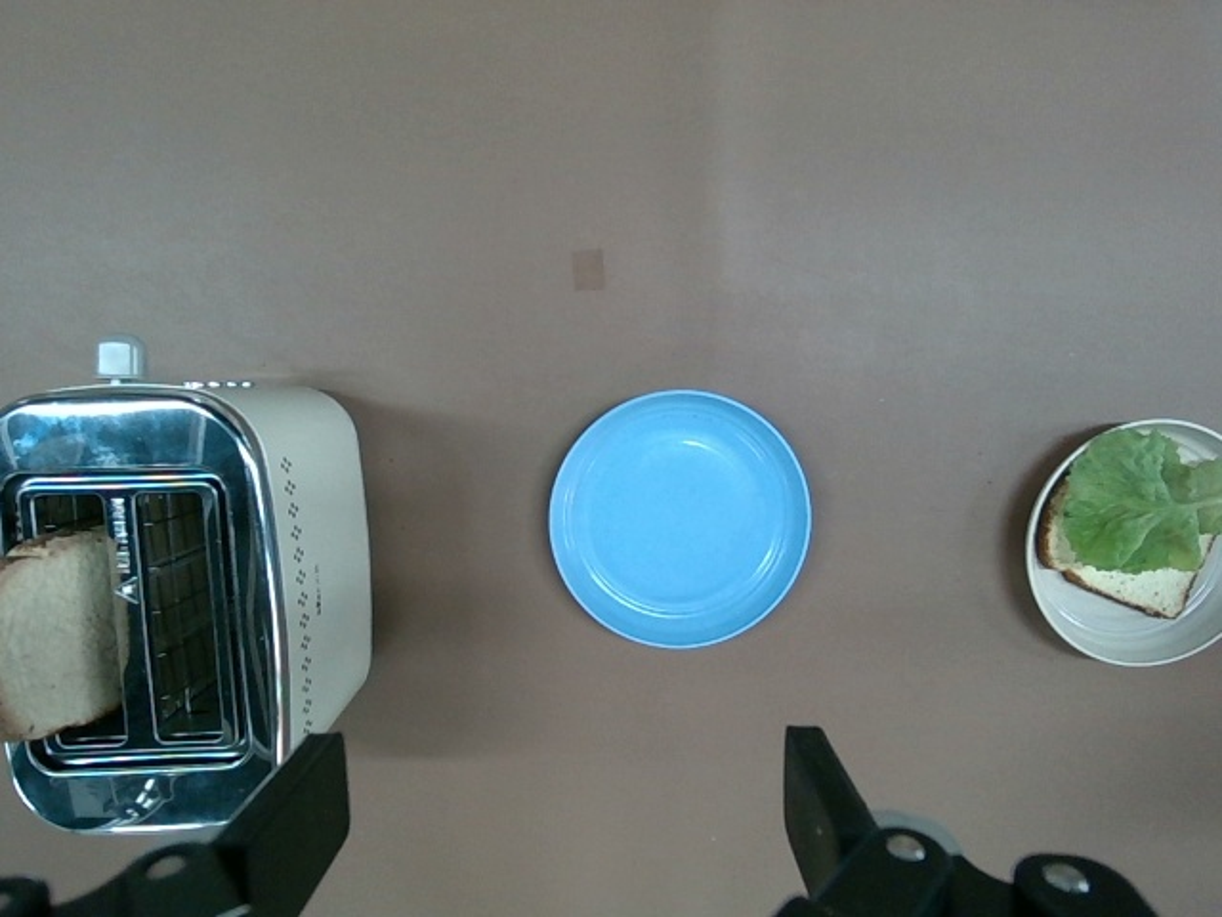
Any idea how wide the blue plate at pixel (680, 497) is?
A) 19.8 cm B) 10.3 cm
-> A
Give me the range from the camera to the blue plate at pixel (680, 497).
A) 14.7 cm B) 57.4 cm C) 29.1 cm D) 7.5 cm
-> B
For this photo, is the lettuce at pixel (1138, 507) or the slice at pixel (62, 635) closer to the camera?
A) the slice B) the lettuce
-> A
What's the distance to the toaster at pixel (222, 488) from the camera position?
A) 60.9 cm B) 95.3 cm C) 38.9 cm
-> C
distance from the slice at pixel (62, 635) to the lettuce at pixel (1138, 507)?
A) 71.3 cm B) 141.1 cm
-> A
